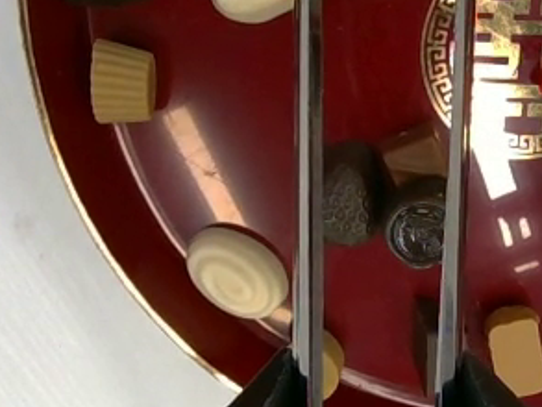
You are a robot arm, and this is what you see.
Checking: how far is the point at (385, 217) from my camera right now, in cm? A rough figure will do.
22 centimeters
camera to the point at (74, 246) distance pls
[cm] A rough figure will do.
28 centimeters
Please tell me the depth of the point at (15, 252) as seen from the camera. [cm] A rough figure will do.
28 centimeters
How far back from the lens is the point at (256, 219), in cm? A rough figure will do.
26 centimeters
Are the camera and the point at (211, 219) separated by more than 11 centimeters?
Yes
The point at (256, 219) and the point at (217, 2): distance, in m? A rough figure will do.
0.07 meters
